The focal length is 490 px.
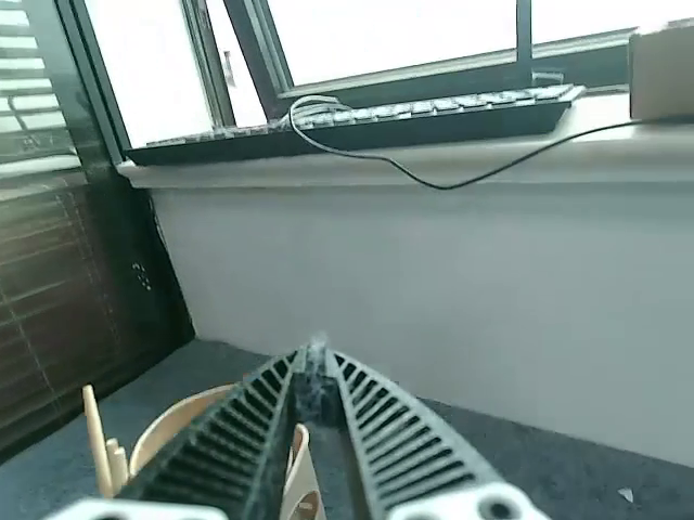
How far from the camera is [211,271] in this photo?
63.8cm

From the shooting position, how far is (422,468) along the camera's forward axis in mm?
85

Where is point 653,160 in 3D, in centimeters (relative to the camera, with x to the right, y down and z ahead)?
(16.9, -5.7, 28.2)

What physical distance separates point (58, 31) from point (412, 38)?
39.6cm

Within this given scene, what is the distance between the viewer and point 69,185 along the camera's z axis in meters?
0.565

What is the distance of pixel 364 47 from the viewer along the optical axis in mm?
614

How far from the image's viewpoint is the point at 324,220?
1.590 ft

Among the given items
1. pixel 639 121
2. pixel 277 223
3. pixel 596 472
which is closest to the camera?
pixel 639 121

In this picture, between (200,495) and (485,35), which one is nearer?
(200,495)

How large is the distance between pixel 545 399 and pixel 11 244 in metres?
0.560

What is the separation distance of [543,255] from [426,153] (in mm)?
117

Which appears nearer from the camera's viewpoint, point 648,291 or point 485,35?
point 648,291

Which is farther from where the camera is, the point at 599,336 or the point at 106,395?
the point at 106,395

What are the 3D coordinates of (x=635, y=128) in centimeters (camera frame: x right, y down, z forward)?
(17.0, -8.1, 30.2)

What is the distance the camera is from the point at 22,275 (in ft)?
1.757

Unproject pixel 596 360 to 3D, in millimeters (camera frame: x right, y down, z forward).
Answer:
(184, 78, 382)

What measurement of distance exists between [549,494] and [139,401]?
0.460m

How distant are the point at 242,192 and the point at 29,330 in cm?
28.5

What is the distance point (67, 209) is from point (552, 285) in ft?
1.725

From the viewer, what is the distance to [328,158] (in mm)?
415

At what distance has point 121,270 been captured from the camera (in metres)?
0.624

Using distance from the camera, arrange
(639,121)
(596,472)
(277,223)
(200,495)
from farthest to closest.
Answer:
(277,223)
(596,472)
(639,121)
(200,495)

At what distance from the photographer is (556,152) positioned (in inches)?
12.17
